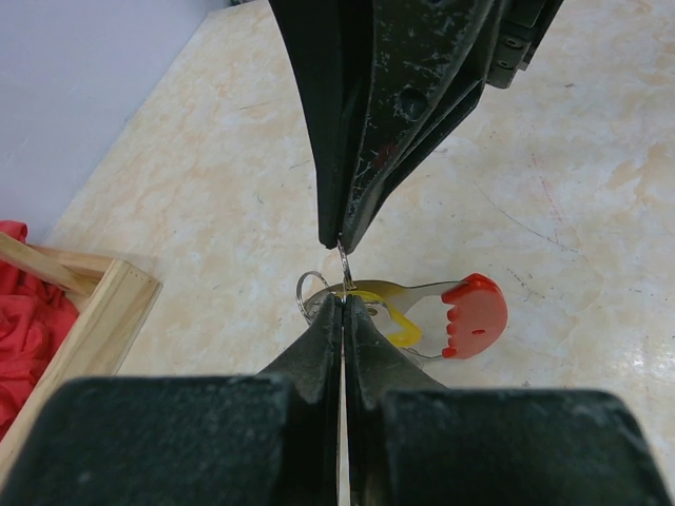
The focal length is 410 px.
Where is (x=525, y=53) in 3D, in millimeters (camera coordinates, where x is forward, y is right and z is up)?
(115, 52, 57)

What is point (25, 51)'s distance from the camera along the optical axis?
1.720 feet

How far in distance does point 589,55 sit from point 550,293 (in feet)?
0.777

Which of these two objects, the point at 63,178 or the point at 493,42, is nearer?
the point at 493,42

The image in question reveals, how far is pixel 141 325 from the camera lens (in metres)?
0.401

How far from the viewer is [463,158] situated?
35.6 centimetres

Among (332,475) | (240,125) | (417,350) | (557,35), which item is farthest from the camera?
(240,125)

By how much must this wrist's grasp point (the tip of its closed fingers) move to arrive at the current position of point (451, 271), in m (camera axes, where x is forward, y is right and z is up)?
(0.157, 0.080, 0.006)

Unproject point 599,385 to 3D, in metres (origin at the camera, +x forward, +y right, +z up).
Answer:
(0.234, 0.147, -0.076)

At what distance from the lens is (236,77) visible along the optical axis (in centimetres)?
58.9

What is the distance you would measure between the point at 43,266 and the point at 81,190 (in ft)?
0.751

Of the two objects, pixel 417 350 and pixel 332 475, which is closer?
pixel 332 475

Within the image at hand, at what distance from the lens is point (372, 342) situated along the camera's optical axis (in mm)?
100

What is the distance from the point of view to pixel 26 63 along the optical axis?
1.728 ft

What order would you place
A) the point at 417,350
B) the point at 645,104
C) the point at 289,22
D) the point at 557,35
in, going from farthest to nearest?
the point at 557,35, the point at 645,104, the point at 417,350, the point at 289,22

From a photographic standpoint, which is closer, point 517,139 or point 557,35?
point 517,139

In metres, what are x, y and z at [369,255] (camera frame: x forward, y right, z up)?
(0.342, 0.022, -0.002)

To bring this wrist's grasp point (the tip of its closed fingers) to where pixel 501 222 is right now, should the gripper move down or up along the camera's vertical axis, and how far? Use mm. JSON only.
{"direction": "up", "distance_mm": 42}

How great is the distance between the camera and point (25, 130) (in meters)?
0.532

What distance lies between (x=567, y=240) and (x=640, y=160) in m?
0.083

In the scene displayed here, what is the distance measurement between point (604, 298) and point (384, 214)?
175 mm

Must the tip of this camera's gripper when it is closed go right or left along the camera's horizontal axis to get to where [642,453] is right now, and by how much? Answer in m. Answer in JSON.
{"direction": "right", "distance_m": 0.022}

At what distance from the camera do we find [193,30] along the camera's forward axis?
2.428 ft

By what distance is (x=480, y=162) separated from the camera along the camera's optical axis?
34.7cm

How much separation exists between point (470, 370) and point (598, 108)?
0.786ft

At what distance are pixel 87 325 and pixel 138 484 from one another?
1.269 ft

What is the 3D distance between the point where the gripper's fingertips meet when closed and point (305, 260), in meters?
0.219
